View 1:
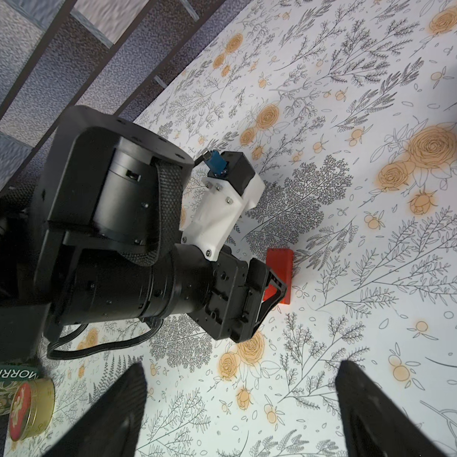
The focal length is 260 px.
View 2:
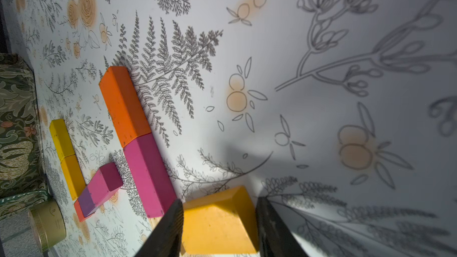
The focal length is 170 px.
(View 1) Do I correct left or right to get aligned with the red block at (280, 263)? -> Easy: right.
